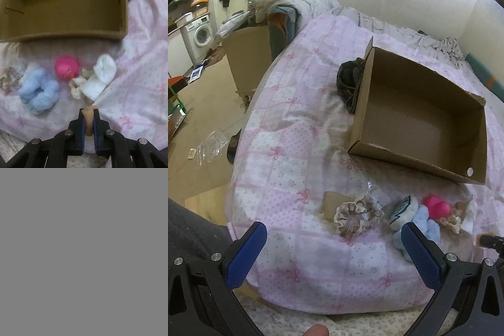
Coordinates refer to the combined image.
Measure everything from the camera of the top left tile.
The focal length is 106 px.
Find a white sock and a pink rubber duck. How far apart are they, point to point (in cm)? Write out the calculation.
White sock: at (103, 72), depth ~ 18.8 cm
Pink rubber duck: at (66, 68), depth ~ 20.3 cm
Difference in the image plane ~ 7.2 cm
Depth difference = 20.3 - 18.8 = 1.5 cm
Total distance = sqrt(difference in the image plane**2 + depth difference**2) = sqrt(7.2**2 + 1.5**2) = 7.4 cm
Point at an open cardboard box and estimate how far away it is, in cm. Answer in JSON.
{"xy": [62, 33], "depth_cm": 17.2}
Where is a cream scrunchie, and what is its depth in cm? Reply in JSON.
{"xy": [77, 86], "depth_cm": 21.2}
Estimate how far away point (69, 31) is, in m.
0.168
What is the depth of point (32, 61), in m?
0.254
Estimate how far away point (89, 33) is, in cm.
17.5
